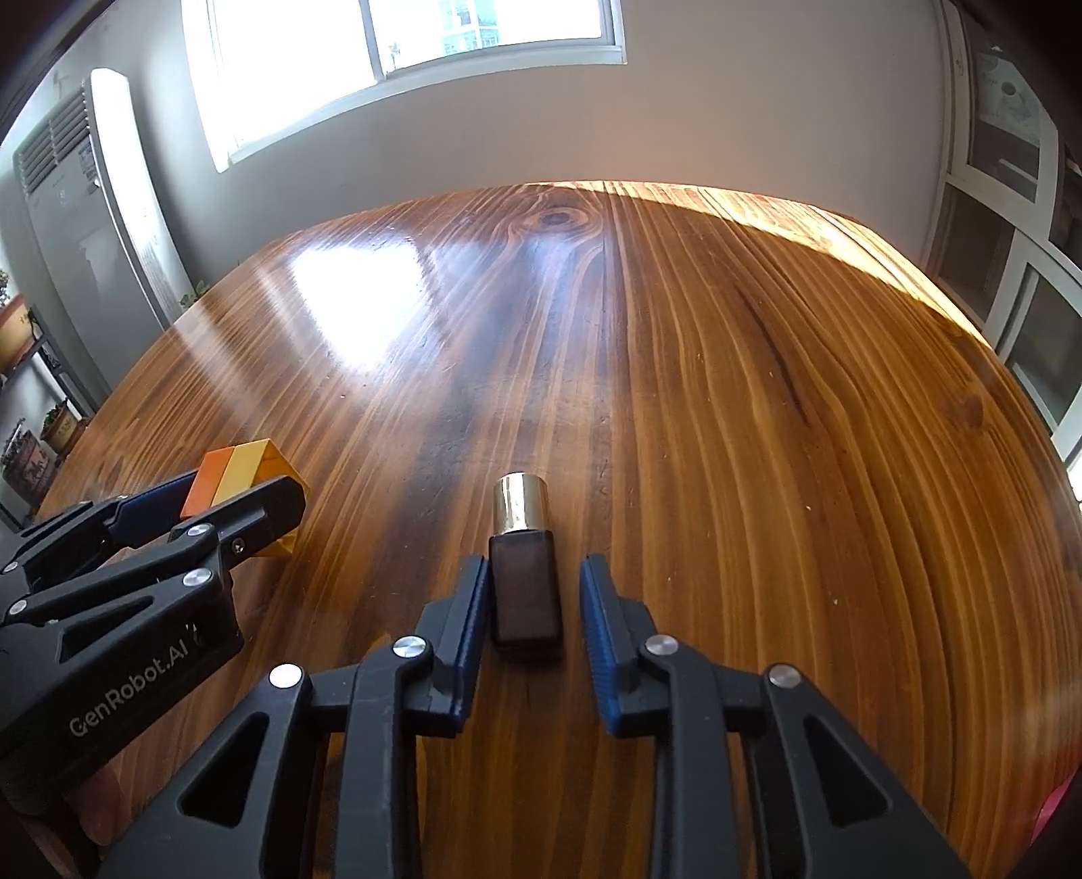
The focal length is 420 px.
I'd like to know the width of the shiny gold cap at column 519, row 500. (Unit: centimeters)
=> 1.8
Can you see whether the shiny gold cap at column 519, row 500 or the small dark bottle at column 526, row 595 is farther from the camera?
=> shiny gold cap
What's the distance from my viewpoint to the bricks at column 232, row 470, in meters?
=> 0.123
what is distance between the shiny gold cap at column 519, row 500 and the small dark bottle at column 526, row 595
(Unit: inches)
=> 1.4
